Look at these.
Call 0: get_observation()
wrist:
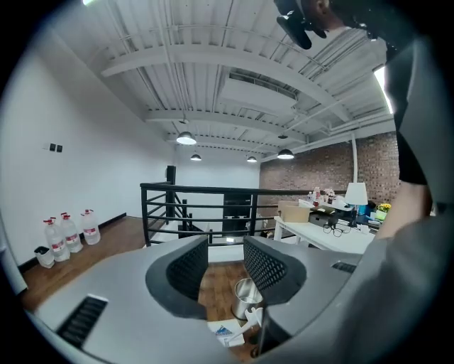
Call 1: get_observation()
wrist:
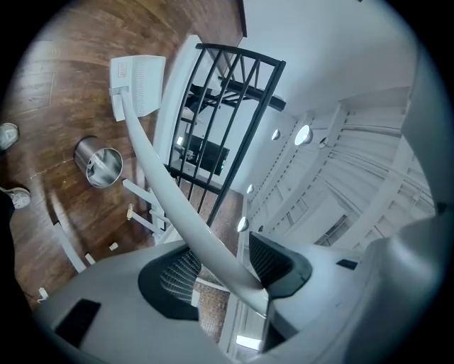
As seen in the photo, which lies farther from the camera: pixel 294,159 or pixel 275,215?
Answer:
Pixel 294,159.
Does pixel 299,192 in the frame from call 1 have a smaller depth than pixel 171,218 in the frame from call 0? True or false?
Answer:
False.
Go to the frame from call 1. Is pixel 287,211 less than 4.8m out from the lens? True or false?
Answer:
True.
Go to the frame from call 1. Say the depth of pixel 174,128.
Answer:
1.03m.
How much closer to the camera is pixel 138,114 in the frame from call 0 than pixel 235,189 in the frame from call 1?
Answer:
4.76m.
